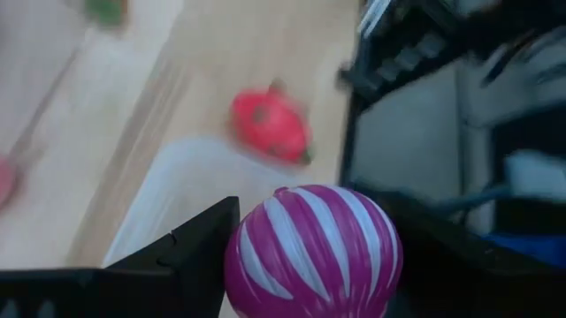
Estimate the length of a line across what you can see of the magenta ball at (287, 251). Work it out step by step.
Physical span ~ 4.8 cm
Endpoints: (226, 251), (401, 251)
Span in pixels = 401 - 226 = 175 px
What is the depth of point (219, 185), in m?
0.218
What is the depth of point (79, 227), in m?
0.169
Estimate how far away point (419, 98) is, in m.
1.650
